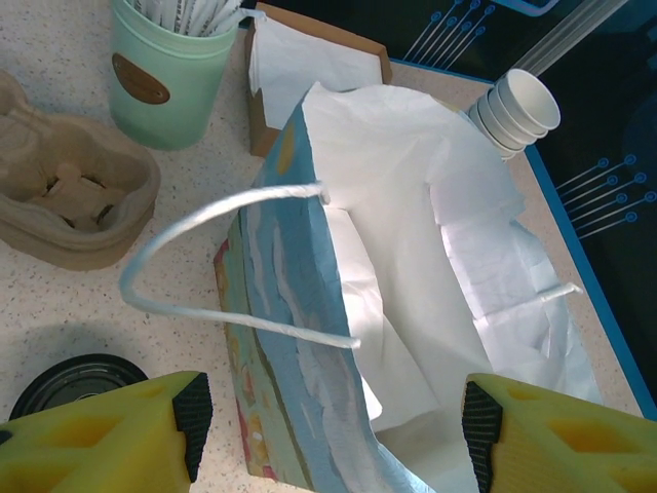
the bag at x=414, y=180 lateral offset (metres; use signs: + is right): 0.058
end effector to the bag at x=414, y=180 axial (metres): 0.216
